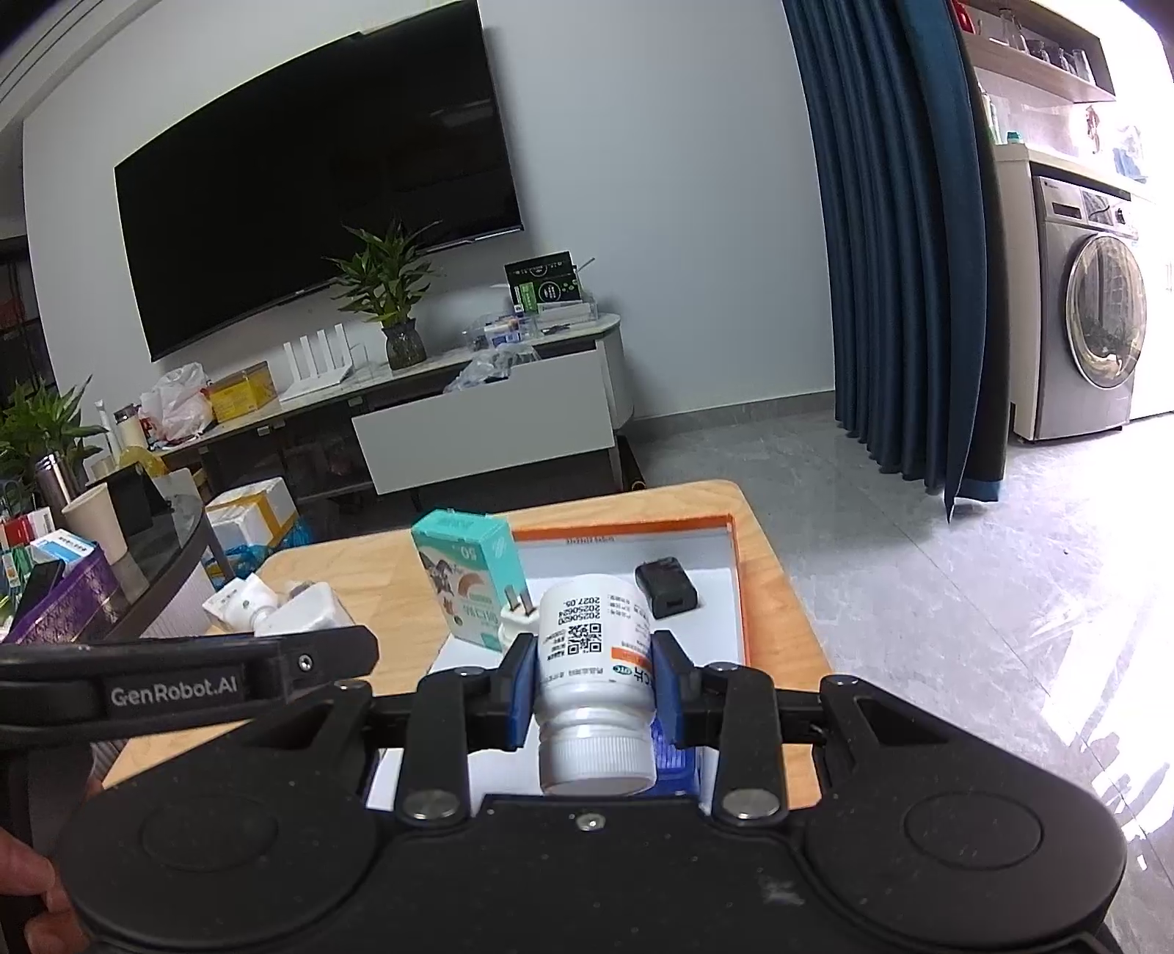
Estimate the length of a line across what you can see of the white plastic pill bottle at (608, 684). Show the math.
Real size ≈ 2.5 cm
Opposite edges: (538, 686), (652, 684)
Size in the image = √((652 − 538)² + (686 − 684)²) = 114 px
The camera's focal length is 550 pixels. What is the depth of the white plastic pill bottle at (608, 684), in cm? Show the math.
Depth = focal length × real size / size in the image = 550 × 2.5 / 114 = 12.1 cm
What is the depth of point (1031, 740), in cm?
54.9
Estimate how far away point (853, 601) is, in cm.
92.0
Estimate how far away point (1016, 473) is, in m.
1.157
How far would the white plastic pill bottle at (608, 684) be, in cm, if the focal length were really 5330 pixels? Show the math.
Depth = focal length × real size / size in the image = 5330 × 2.5 / 114 = 116.9 cm
